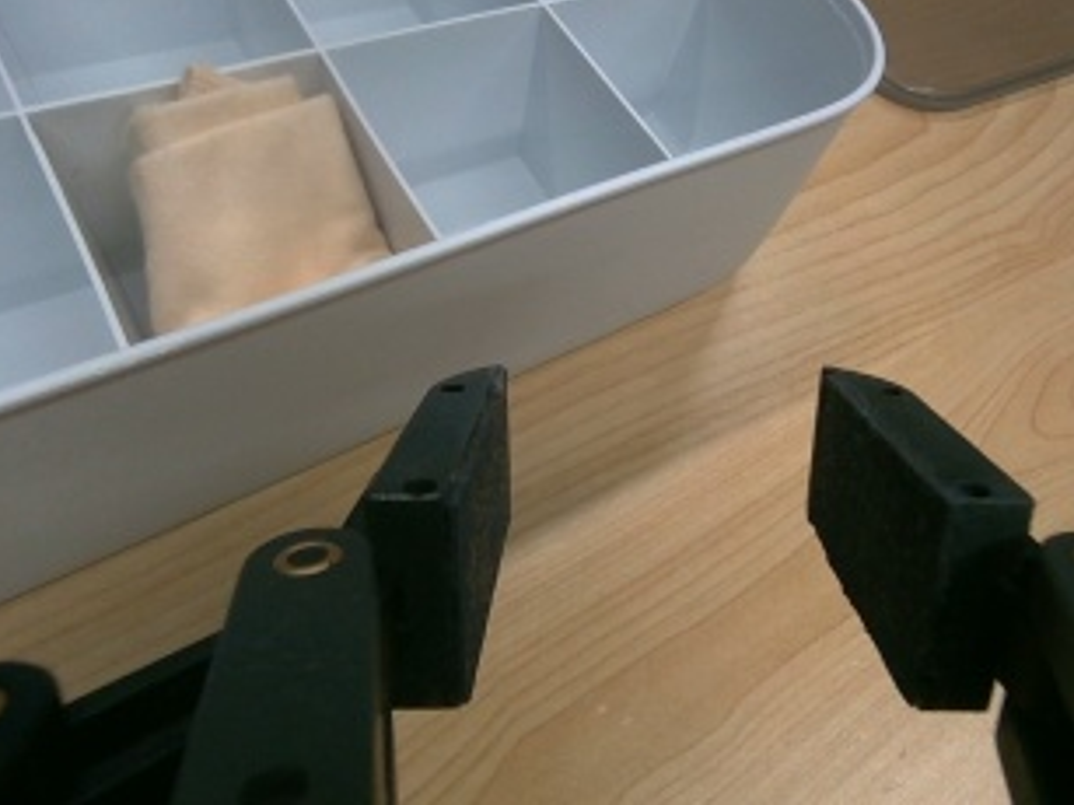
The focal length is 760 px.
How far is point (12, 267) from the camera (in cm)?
17.7
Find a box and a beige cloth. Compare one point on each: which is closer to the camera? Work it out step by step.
Box: pixel (592, 110), depth: about 20.0 cm
Beige cloth: pixel (250, 187), depth: about 16.0 cm
Depths: 16.0 < 20.0
Closer: beige cloth
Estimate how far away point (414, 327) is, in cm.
14.8
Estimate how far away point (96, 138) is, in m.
0.16
